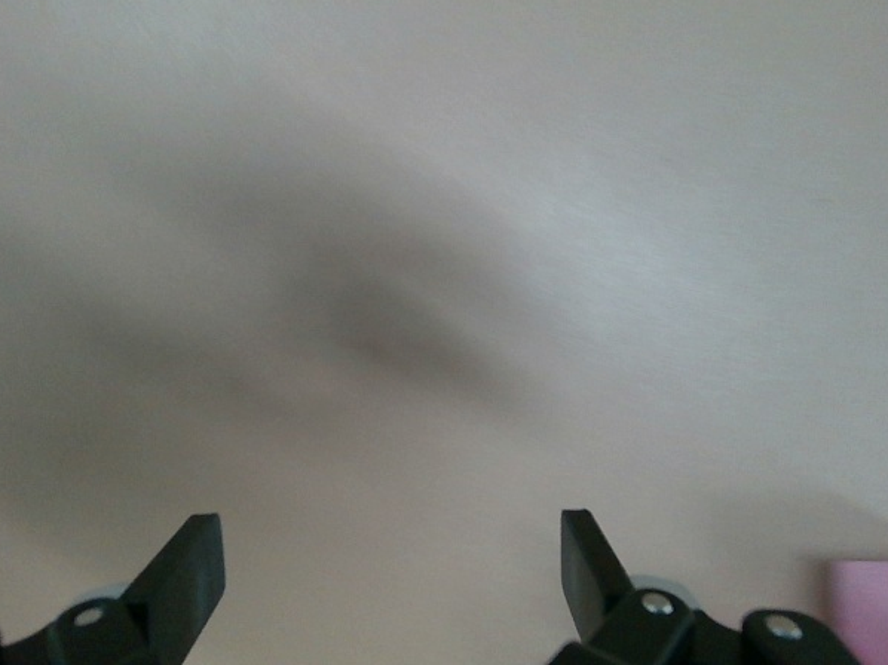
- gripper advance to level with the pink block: 10.5 centimetres
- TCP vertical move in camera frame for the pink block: Down
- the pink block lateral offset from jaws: Right by 22.5 centimetres
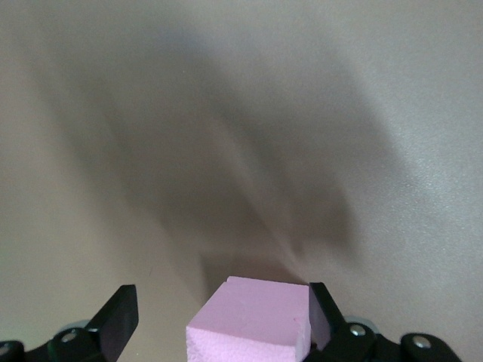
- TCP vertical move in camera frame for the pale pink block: Down
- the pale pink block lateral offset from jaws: Right by 1.6 centimetres
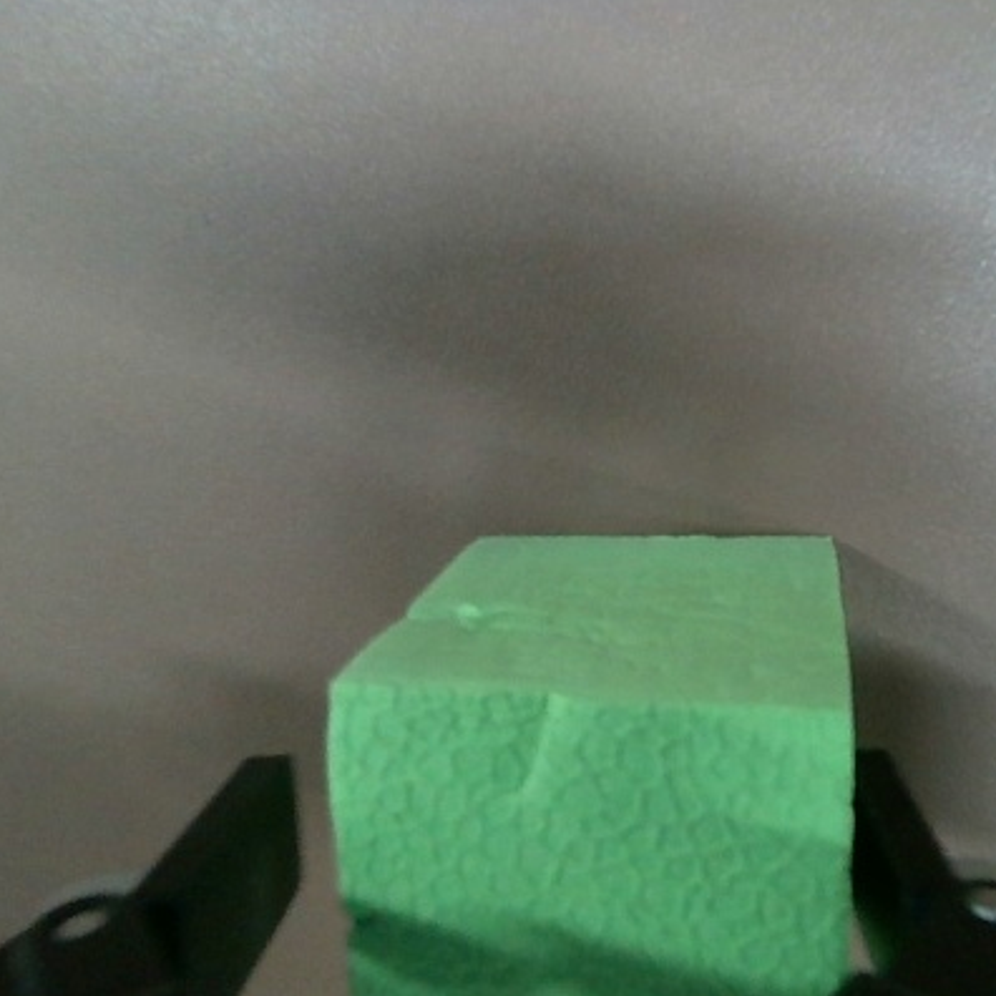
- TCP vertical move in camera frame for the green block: Up
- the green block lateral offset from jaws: Right by 0.6 centimetres
